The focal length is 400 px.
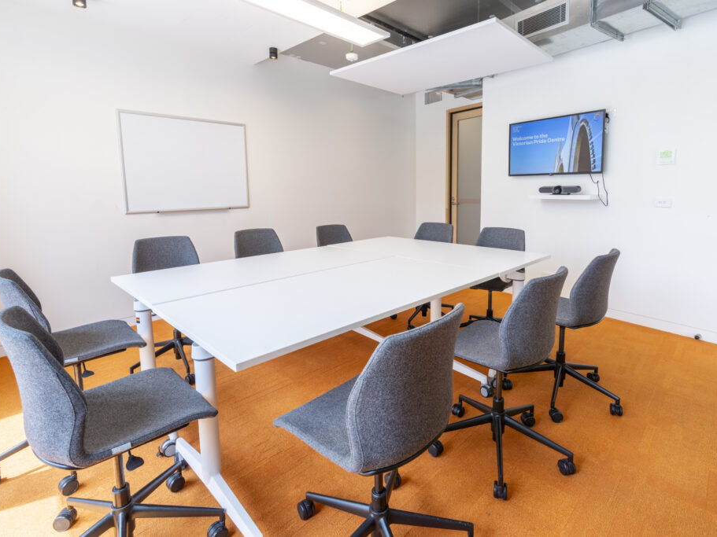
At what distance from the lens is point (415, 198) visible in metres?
6.93

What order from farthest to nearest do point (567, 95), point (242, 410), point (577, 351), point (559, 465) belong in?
point (567, 95)
point (577, 351)
point (242, 410)
point (559, 465)

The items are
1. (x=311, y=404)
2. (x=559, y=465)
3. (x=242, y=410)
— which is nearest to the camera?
(x=311, y=404)

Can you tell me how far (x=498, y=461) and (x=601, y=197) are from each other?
3.31 metres

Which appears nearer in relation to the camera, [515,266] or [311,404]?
[311,404]

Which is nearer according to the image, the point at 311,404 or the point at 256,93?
the point at 311,404

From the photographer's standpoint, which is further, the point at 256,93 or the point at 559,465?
the point at 256,93

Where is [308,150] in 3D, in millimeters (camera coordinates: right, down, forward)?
(-660, -1558, 5335)

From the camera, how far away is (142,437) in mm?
1332

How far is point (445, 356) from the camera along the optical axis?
1325 mm

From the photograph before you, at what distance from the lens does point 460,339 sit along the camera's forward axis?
216cm

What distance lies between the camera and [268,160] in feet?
16.3

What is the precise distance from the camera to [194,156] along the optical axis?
4.35 meters

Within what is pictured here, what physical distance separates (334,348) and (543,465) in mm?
1947

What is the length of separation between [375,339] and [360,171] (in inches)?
128

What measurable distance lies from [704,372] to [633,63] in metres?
2.78

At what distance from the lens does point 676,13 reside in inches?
126

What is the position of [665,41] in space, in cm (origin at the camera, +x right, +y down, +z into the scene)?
(270, -199, 348)

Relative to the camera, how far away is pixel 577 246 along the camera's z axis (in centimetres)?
433

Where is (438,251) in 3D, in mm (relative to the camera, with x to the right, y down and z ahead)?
(679, -138, 3378)

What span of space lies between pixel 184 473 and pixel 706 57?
4.84 metres

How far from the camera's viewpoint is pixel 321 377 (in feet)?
9.89

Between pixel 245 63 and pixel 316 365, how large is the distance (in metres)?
3.55
